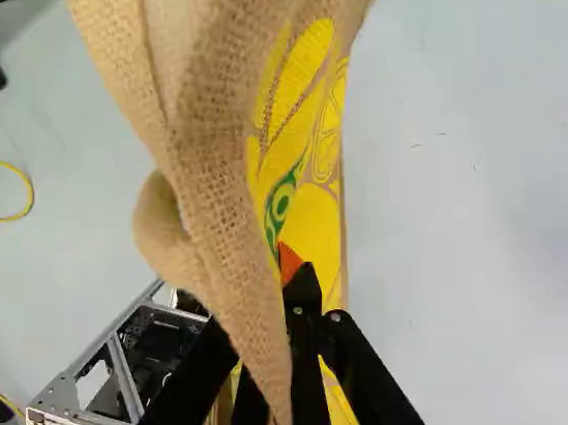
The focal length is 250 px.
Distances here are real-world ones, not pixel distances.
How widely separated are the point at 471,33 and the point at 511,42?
120 millimetres

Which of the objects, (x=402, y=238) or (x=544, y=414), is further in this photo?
(x=544, y=414)

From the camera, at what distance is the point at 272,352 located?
0.090 metres

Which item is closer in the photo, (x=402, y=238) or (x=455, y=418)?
(x=402, y=238)

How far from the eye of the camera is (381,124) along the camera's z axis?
737 millimetres

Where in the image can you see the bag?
(213, 153)

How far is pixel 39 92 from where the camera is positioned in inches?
28.74

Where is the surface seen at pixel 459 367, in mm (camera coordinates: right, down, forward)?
(683, 603, 944)

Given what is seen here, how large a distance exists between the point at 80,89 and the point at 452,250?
129.2 centimetres

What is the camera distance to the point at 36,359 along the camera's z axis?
97.3 centimetres

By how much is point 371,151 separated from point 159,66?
0.764 metres

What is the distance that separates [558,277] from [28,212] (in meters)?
1.860

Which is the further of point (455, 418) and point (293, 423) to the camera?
point (455, 418)

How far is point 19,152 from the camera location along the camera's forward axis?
2.548ft

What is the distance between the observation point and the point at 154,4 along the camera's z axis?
0.074 metres

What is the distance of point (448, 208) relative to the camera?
2.609 feet

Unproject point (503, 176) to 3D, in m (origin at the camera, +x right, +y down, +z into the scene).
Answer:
(0.681, -0.112, 0.762)

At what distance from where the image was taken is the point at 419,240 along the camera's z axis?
825 millimetres
